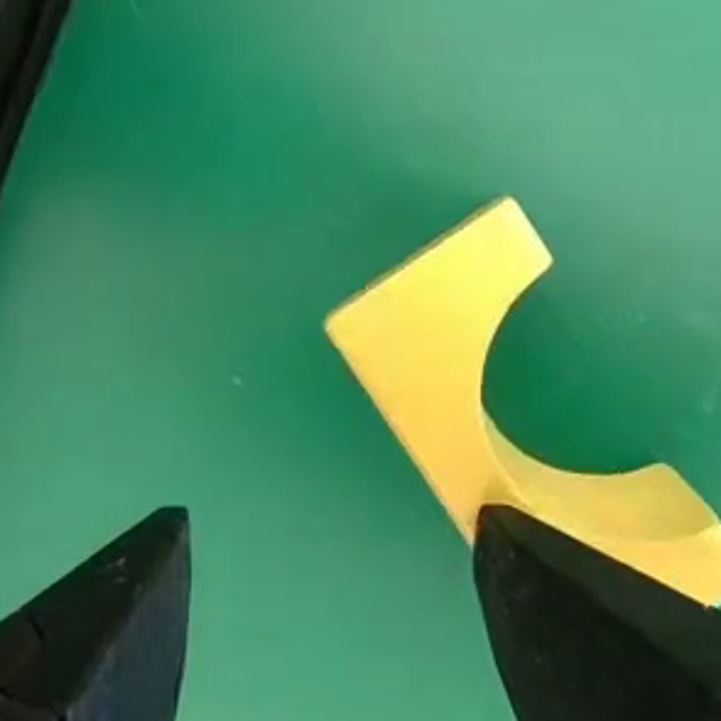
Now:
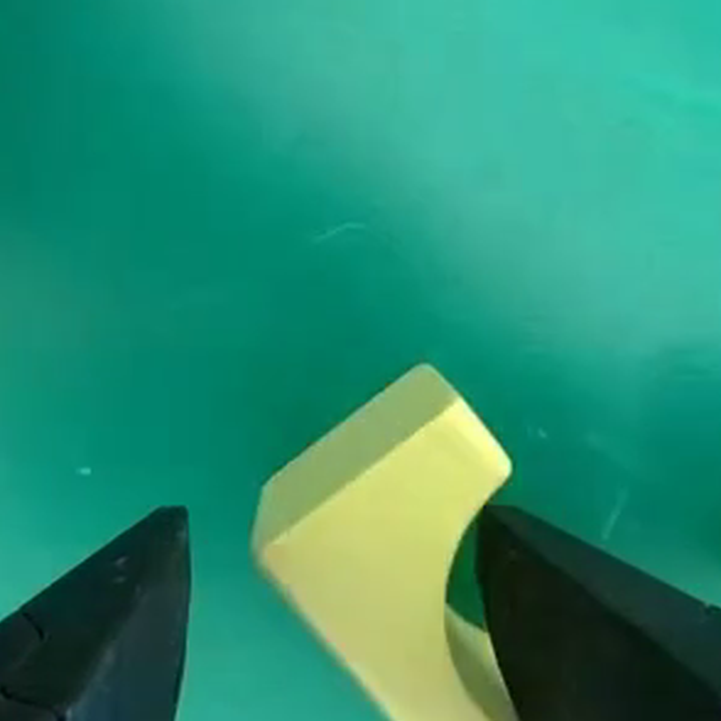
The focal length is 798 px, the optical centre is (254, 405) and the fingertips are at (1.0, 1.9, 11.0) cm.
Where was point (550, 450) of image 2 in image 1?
[650, 332]
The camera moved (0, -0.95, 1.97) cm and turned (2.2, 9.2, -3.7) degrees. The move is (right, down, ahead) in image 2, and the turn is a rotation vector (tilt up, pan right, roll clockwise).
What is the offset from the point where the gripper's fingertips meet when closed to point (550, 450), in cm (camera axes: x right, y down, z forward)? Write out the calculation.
Match in image 1: (650, 332)
Lens distortion: small
Without the rotation = (650, 332) rotated by (-2.2, -9.2, 3.7) degrees = (503, 386)
Shift in y = 386 − 450 = -64 px
Pixels from centre = 386 − 405 = -19 px
Depth = (focal length × move down − pixels from centre × move ahead) / shift = (798 × (-0.95) − (-19) × 1.97) / (-64) = (-758.1 − (-37.43)) / (-64) = -720.67 / (-64) = 11.3 cm
Right of the camera = (x − centre x) × depth / focal length = (550 − 254) × 11.3 / 798 = 4.2 cm
Down from the camera = (y − centre y) × depth / focal length = (450 − 405) × 11.3 / 798 = 0.6 cm
From the fingertips = (right, down, depth) − fingertips = (4.2, 0.6, 11.3) − (1.0, 1.9, 11.0) = (3.2, -1.3, 0.3) cm
Between the fingers? maybe
